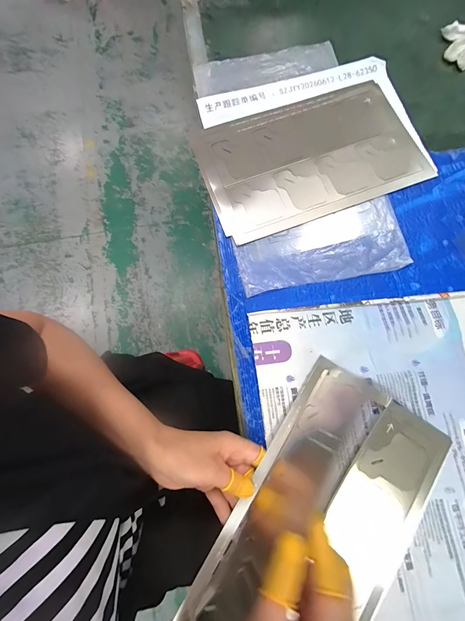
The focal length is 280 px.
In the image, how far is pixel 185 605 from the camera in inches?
10.67

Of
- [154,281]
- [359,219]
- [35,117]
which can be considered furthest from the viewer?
[35,117]

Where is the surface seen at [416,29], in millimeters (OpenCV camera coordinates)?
(298, -455, 457)

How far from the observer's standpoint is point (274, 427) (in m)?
0.32

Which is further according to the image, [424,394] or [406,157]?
[406,157]

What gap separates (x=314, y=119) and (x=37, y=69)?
176.3 centimetres

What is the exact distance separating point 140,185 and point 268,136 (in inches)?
41.16

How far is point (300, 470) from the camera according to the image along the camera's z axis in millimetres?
320

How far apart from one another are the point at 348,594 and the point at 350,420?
0.493ft

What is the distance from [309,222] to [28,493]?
15.11 inches

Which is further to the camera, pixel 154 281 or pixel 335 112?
pixel 154 281

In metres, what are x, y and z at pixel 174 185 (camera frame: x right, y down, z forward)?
(-0.261, -0.567, 1.279)

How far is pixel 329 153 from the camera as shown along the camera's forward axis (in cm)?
40.0

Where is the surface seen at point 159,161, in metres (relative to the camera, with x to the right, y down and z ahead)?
(-0.340, -0.695, 1.319)

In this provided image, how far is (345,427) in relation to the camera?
32.0 cm

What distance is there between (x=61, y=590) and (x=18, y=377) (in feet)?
0.45

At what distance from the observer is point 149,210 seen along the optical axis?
125.1 cm

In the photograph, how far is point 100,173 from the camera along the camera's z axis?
1.29 m

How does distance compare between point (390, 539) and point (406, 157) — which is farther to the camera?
point (406, 157)

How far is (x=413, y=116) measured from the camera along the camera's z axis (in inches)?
16.73

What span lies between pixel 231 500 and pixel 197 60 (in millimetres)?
613

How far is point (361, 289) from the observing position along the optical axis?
1.189 ft

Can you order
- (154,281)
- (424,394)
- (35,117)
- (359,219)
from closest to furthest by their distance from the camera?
(424,394) → (359,219) → (154,281) → (35,117)
